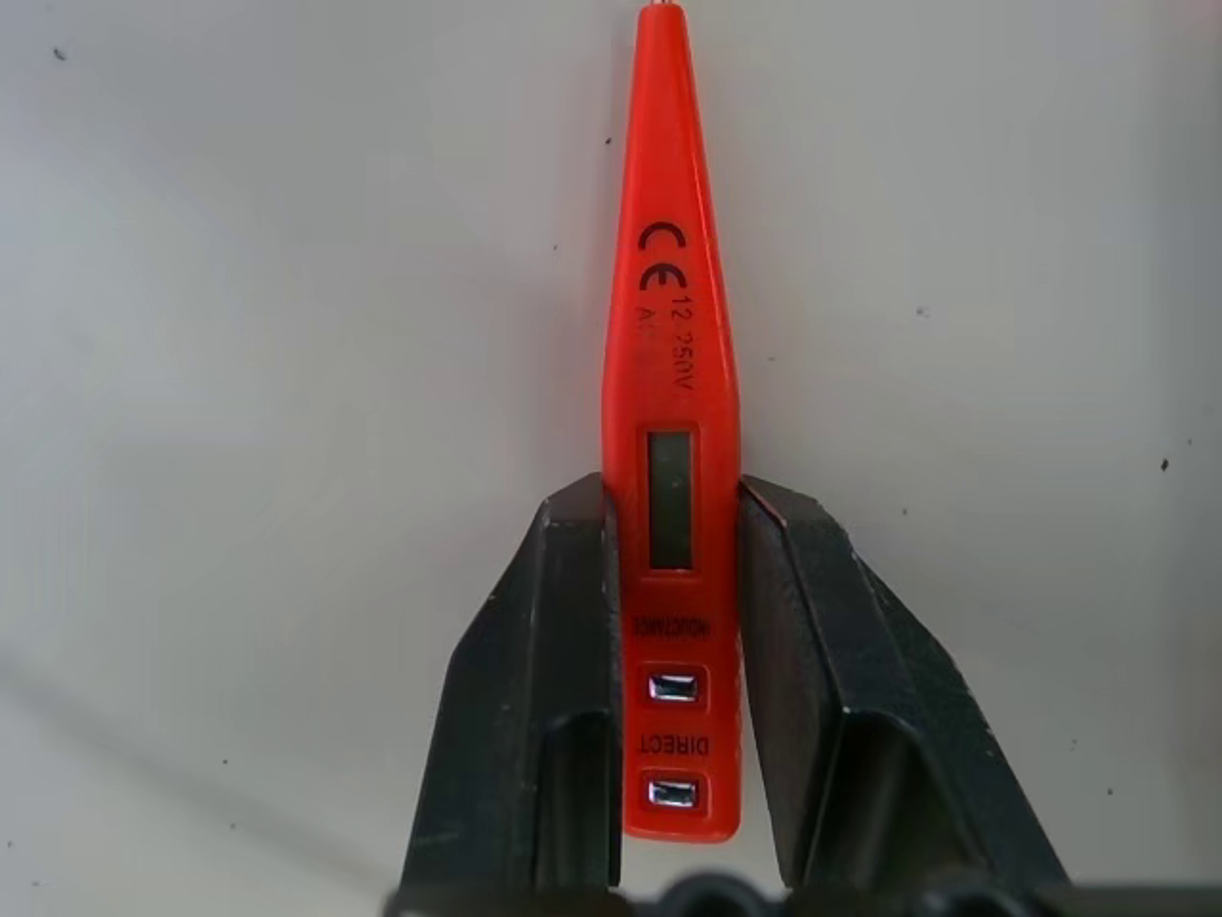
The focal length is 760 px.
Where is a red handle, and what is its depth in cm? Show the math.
Pixel: (673, 497)
Edge pixels: (603, 423), (737, 422)
Apparent span = √((737 - 603)² + (423 - 422)²) = 134 px
Physical span ≈ 1.6 cm
Distance from the camera = focal length · physical span / apparent span = 760 · 1.6 / 134 = 9.1 cm
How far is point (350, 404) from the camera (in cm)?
10.0
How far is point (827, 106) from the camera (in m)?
0.092
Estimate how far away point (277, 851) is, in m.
0.112
